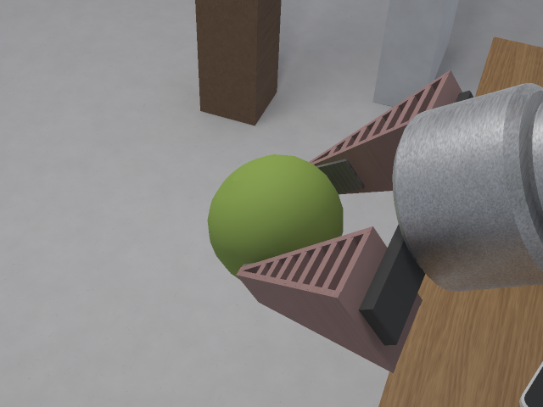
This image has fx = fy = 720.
Is the camera closer to pixel <120, 396> than to pixel <534, 400>? Return JSON. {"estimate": false}
What's the depth to pixel <341, 125> in m? Return JSON. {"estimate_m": 2.044}
If I drew a straight line from pixel <120, 396> to pixel <394, 310>, how long would it be in m? Return JSON. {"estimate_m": 1.268}
Tell me the distance from the camera to pixel <92, 376>. Use m. Return JSON. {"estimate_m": 1.450}
Pixel <535, 382> or pixel <394, 310>: which one is farther away from the camera? Return JSON. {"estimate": "pixel <535, 382>"}
Say how far pixel <92, 376> is from pixel <341, 125>. Use m. Return JSON. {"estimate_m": 0.994}
